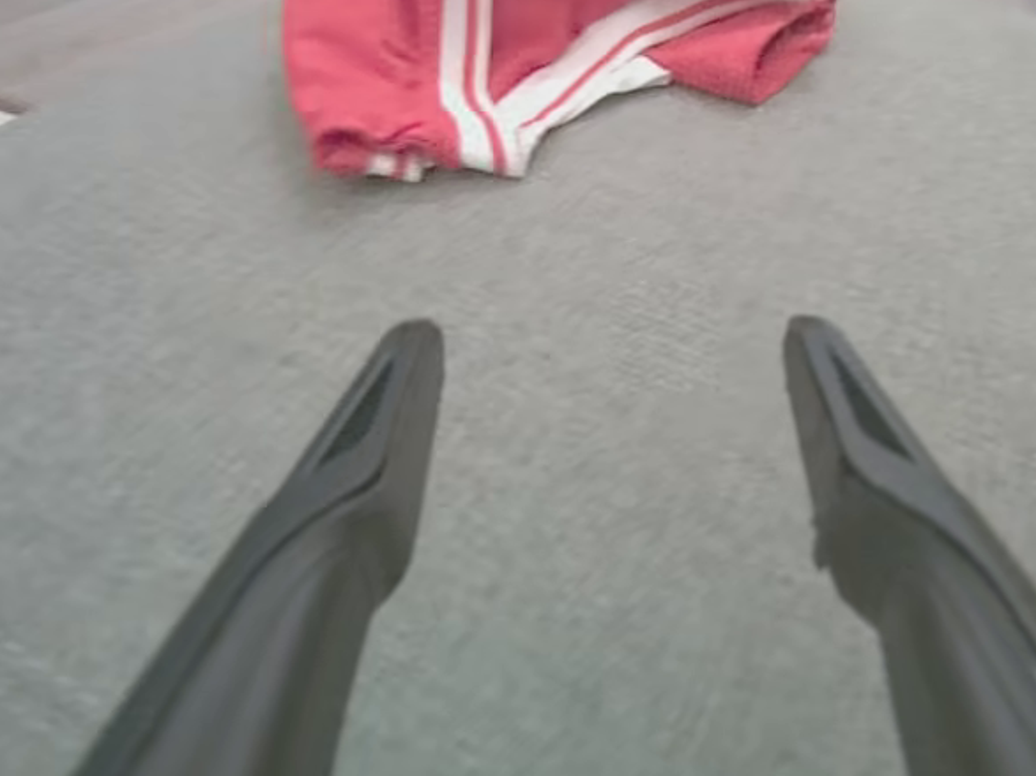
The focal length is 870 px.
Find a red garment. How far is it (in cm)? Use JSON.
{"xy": [492, 6], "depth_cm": 27.2}
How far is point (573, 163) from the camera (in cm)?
25.2
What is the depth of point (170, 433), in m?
0.174
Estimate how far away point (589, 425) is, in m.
0.182
